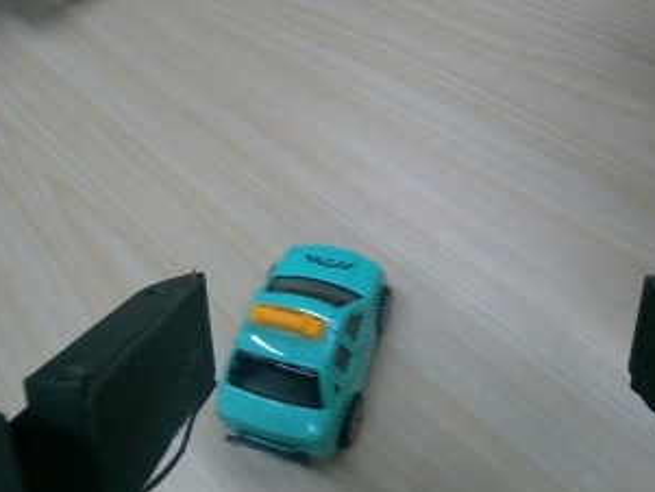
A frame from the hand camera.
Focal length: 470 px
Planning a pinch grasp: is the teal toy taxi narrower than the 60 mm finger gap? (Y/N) Y
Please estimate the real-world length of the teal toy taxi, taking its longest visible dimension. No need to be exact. 64 mm
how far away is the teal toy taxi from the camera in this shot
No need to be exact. 124 mm
